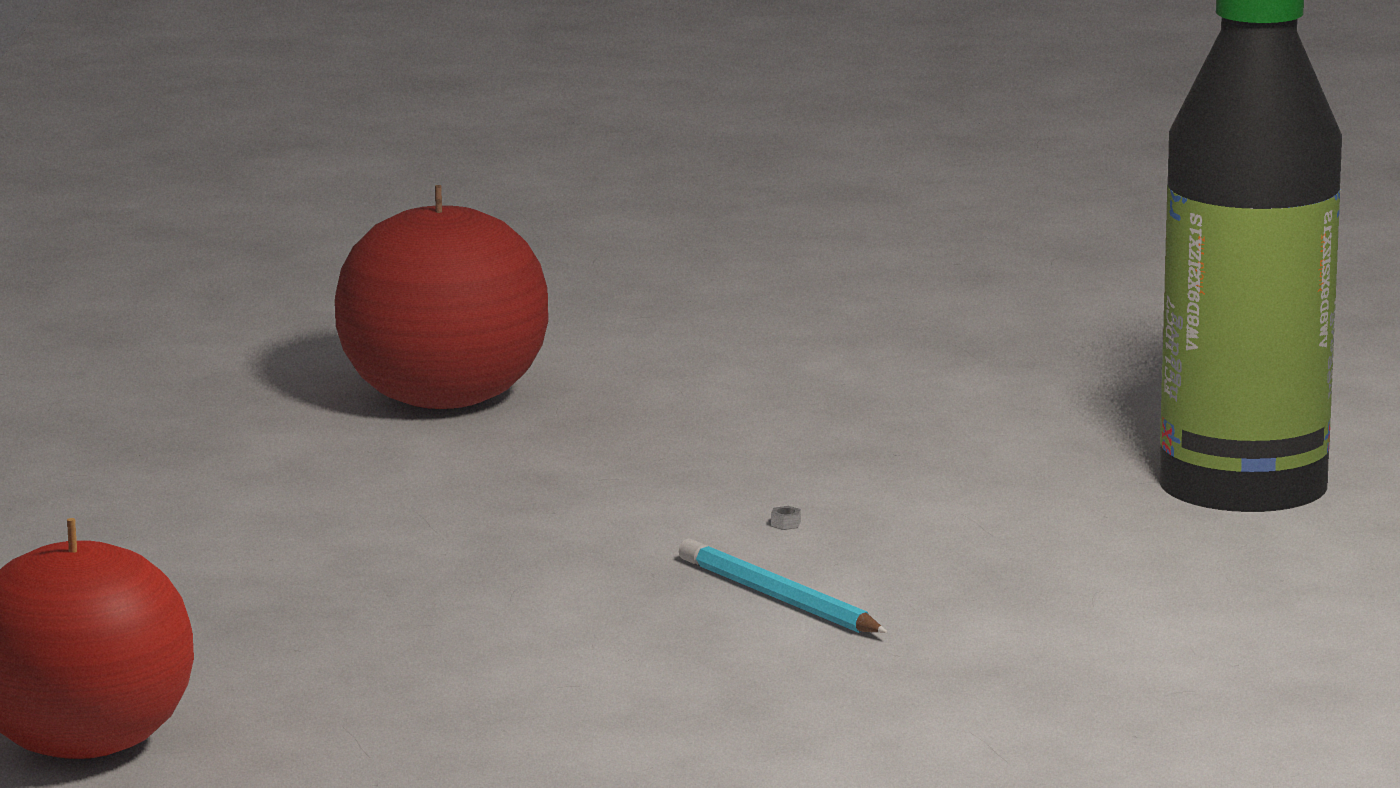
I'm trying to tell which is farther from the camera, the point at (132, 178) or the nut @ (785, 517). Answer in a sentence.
The more distant is the point at (132, 178).
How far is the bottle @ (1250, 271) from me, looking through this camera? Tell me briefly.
About 4.6 ft from the camera.
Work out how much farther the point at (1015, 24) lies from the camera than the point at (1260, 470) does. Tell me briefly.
2.3 ft.
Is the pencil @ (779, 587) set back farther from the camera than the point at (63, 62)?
No
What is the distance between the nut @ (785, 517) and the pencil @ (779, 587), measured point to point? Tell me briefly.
About 0.2 ft, straight-line.
